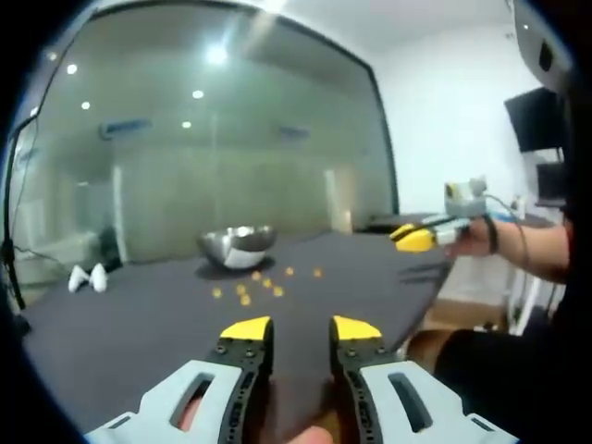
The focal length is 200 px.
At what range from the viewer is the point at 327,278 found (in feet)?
1.139

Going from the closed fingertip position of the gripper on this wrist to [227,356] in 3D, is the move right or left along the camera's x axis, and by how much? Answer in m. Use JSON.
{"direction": "left", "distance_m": 0.030}

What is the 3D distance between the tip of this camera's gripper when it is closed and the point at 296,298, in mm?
165

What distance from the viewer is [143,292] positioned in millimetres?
282

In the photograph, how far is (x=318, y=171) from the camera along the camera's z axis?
104.8 centimetres

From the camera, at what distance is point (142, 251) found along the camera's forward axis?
1.832 feet

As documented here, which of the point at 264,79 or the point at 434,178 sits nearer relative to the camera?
the point at 264,79

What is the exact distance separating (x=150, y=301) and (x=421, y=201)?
5.494 ft

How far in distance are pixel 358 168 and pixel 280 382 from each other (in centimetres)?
129.3

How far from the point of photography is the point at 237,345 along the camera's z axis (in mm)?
76

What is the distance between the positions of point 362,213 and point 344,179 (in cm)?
26.8

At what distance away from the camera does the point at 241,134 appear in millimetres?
778

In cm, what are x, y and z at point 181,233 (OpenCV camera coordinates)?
(-46.6, 3.3, 65.5)

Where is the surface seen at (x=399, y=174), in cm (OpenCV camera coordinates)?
(81.5, -42.7, 146.9)

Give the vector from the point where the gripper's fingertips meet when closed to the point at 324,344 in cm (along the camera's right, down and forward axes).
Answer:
(2.4, 6.8, 4.3)

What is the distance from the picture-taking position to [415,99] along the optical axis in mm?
1165

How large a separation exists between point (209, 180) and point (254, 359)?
0.772 meters

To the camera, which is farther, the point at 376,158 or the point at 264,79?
the point at 376,158

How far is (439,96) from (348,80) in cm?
75.4

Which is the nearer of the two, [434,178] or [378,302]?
[378,302]

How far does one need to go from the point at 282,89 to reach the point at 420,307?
1118mm

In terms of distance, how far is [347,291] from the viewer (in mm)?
285

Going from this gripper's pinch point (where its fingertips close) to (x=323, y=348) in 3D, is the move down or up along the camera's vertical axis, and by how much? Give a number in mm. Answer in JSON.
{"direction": "down", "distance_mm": 68}

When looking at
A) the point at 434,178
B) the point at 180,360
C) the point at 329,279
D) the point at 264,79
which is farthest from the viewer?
the point at 434,178

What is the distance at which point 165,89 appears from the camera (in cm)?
52.5

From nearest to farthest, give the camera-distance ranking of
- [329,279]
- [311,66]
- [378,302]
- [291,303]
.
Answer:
[378,302], [291,303], [329,279], [311,66]

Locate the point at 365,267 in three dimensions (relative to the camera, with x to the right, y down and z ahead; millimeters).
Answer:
(132, 88, 385)
